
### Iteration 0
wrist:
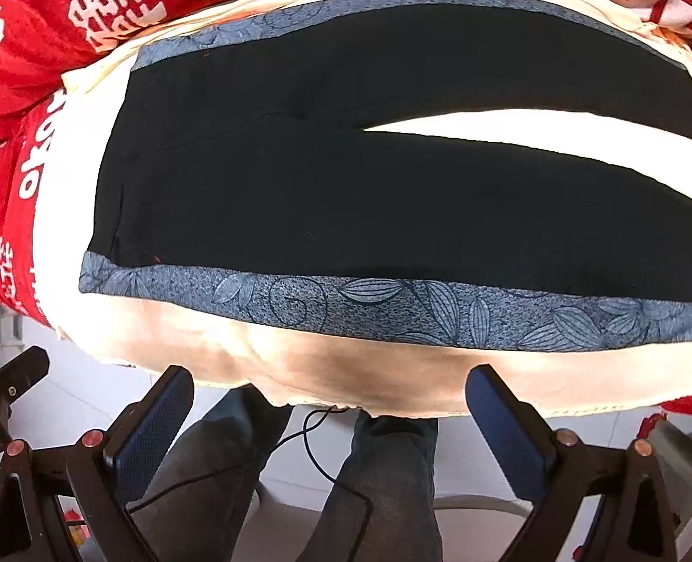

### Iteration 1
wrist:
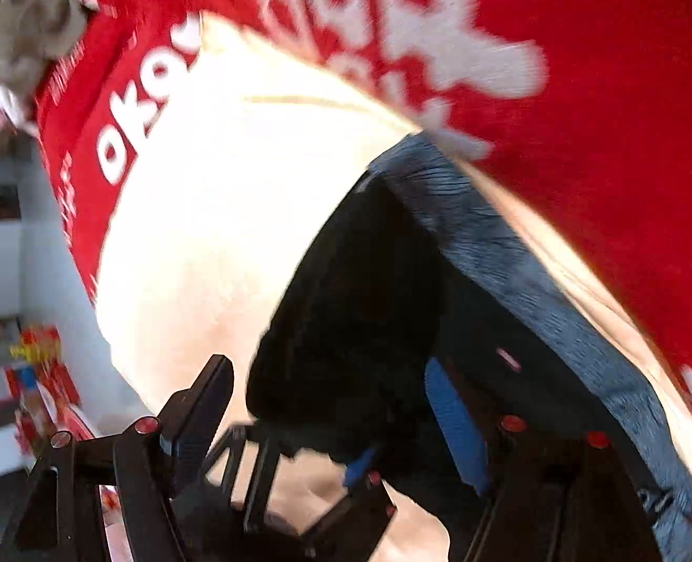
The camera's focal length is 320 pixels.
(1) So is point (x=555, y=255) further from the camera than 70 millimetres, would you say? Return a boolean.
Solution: True
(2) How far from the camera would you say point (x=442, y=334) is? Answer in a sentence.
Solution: The camera is 187 millimetres from point (x=442, y=334).
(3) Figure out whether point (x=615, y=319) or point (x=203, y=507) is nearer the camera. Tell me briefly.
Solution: Going with point (x=203, y=507).
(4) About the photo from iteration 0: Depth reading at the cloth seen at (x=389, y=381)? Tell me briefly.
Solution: 183 millimetres, roughly.
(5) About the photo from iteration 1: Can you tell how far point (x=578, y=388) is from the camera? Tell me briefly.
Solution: 154 millimetres, roughly.
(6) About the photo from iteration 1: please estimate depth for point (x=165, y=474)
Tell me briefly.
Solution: Roughly 61 millimetres.
